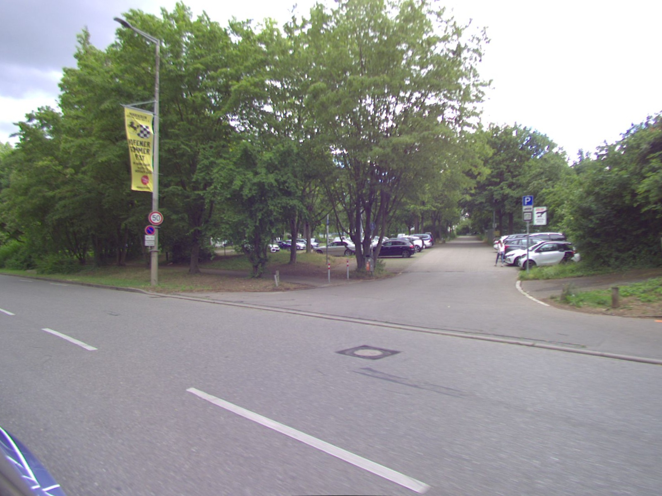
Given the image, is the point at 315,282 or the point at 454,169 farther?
the point at 454,169

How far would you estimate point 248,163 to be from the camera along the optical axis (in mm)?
18201

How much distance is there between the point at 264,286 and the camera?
1823 centimetres

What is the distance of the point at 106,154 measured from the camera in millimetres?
20199

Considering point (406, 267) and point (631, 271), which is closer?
point (631, 271)

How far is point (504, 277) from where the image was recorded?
1861 cm

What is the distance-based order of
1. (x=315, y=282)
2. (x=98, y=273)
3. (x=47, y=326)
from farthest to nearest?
(x=98, y=273) → (x=315, y=282) → (x=47, y=326)

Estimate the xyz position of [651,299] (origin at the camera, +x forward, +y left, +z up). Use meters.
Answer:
(9.78, -7.77, -1.21)

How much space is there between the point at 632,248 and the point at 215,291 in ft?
55.8

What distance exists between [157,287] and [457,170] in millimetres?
16930

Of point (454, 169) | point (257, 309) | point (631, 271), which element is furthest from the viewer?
point (454, 169)

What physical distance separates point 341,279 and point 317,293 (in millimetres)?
5224

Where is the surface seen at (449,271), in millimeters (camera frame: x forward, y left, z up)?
(23173, -6699, -1279)

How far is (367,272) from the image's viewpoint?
2179 centimetres

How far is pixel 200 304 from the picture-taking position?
13008 millimetres

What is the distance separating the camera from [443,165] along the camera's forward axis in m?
21.3

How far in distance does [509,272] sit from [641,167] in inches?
327

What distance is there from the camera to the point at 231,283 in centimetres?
1895

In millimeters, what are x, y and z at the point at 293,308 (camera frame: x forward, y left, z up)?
(11790, 1069, -1679)

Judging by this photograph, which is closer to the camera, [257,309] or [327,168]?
[257,309]

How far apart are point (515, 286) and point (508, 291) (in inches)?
50.8

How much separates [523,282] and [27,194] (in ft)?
114

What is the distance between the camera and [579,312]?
32.1 ft
